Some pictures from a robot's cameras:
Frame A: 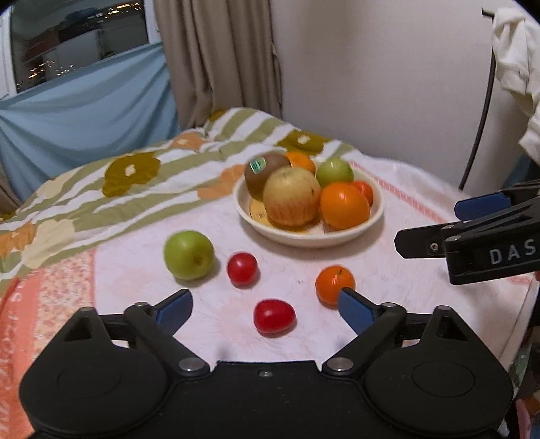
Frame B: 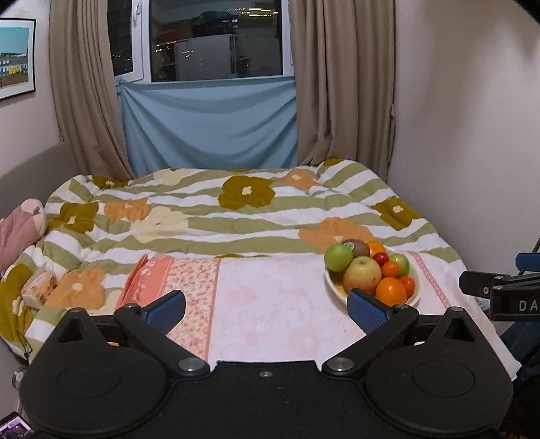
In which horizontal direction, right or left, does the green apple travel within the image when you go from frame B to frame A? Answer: Left
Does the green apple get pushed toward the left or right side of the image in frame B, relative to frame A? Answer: Right
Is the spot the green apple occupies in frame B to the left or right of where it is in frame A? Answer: Right
